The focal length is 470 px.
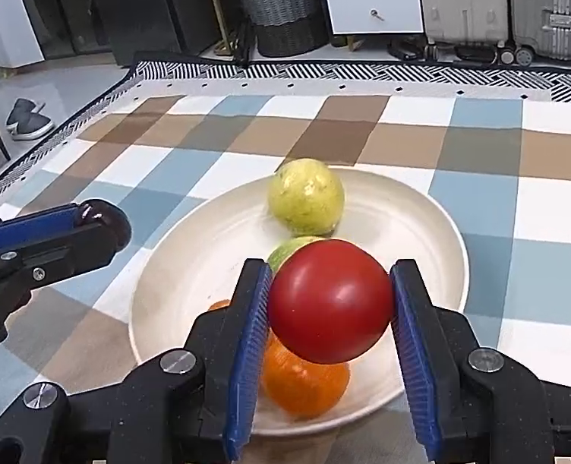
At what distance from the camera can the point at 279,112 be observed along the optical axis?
20.02 inches

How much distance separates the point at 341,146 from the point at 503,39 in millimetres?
1450

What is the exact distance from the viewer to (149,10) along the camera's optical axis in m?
2.248

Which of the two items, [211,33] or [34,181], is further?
[211,33]

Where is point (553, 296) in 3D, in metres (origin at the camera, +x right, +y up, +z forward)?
(0.162, -0.045, 0.252)

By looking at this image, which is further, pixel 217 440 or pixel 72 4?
pixel 72 4

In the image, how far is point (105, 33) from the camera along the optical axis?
256.5 cm

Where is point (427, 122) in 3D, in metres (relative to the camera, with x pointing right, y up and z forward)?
(0.137, 0.104, 0.426)

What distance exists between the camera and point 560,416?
66 mm

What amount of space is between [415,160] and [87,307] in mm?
298

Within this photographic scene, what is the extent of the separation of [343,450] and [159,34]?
2.536 metres

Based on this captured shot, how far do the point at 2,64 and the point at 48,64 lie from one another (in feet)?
1.943

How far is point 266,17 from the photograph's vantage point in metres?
1.924

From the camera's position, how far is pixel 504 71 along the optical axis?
146.2cm

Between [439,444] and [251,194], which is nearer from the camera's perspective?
[439,444]

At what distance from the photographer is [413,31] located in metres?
1.664

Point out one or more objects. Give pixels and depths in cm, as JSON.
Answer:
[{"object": "glossy red tomato", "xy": [330, 301], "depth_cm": 10.9}]

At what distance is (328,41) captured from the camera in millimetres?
2018
